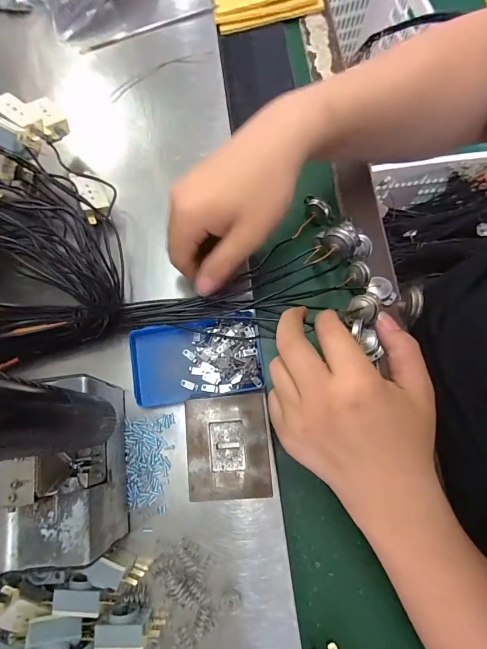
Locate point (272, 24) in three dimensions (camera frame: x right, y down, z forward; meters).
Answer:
(0.031, -0.361, 0.467)

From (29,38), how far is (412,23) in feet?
3.779

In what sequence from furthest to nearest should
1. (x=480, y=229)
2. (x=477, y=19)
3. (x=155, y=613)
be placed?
(x=480, y=229)
(x=477, y=19)
(x=155, y=613)

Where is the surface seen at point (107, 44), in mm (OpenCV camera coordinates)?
(-167, -330, 433)

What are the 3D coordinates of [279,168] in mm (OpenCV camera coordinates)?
(22, -104, 254)

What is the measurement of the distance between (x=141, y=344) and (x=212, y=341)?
0.065 metres

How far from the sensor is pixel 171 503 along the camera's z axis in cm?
26.8

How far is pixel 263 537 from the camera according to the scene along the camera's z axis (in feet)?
0.873

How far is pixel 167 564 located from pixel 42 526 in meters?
0.105

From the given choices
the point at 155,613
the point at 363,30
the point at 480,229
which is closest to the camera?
the point at 155,613

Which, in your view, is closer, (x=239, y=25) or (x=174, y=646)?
(x=174, y=646)

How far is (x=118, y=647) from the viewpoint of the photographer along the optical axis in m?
0.214

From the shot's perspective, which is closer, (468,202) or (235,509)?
(235,509)

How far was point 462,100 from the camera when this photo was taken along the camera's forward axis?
0.310m

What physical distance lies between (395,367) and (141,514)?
0.751 ft

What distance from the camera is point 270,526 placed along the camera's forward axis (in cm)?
26.9

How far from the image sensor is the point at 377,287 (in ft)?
1.115

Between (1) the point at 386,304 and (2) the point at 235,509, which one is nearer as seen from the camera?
(2) the point at 235,509

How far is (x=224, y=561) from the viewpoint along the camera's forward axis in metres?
0.255

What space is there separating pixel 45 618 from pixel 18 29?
2.212ft

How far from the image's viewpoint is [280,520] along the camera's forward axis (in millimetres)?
272

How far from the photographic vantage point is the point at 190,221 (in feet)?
0.833

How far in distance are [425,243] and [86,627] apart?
93.1cm
